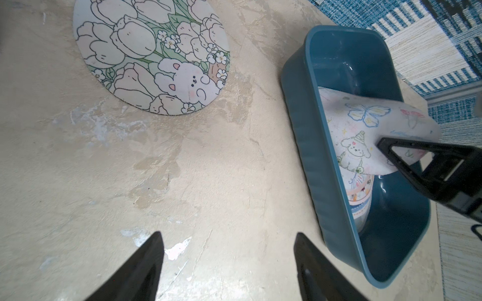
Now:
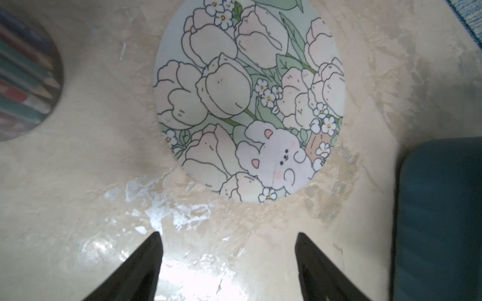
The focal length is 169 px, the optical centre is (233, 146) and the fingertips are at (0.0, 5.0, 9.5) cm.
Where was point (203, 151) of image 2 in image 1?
[128, 82]
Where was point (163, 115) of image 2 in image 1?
[88, 59]
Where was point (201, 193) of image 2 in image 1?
[135, 113]
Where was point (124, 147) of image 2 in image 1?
[61, 85]
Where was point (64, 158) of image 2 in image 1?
[11, 98]
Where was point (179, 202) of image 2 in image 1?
[118, 121]
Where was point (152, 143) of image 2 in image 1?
[85, 81]
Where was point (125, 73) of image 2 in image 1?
[50, 34]
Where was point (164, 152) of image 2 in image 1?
[96, 86]
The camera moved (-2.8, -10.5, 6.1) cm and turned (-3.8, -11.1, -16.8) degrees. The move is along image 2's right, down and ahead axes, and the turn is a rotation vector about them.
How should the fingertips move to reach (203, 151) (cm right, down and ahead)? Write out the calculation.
Match in image 1: (128, 82)
Lens distortion: small
With the camera's turn undone = (128, 82) rotated by (3.8, 11.1, 16.8) degrees = (189, 53)
Shift in y = 53 − 151 = -98 px
Pixels from centre = 53 − 146 = -93 px
Depth = (focal length × move down − pixels from centre × move ahead) / shift = (169 × (-10.5) − (-93) × 6.1) / (-98) = (-1774.5 − (-567.3)) / (-98) = -1207.2 / (-98) = 12.3 cm
Right of the camera = (x − centre x) × depth / focal length = (203 − 233) × 12.3 / 169 = -2.2 cm
Down from the camera = (y − centre y) × depth / focal length = (151 − 146) × 12.3 / 169 = 0.4 cm
Offset = (right, down, depth) − fingertips = (-2.2, 0.4, 12.3) − (0.0, 5.0, 9.5) = (-2.2, -4.6, 2.8) cm
Would closing now pinch that exact spot? no
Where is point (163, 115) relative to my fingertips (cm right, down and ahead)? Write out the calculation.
Match in image 1: (88, 59)
Lens distortion: small
With the camera's turn undone = (88, 59) rotated by (3.8, 11.1, 16.8) degrees = (161, 25)
Shift in y = 25 − 115 = -90 px
Pixels from centre = 25 − 146 = -121 px
Depth = (focal length × move down − pixels from centre × move ahead) / shift = (169 × (-10.5) − (-121) × 6.1) / (-90) = (-1774.5 − (-738.1)) / (-90) = -1036.4 / (-90) = 11.5 cm
Right of the camera ≈ -4.8 cm
Down from the camera ≈ -1.9 cm
Offset = (right, down, depth) − fingertips = (-4.8, -1.9, 11.5) − (0.0, 5.0, 9.5) = (-4.8, -6.9, 2.0) cm
Would closing now pinch that exact spot? no
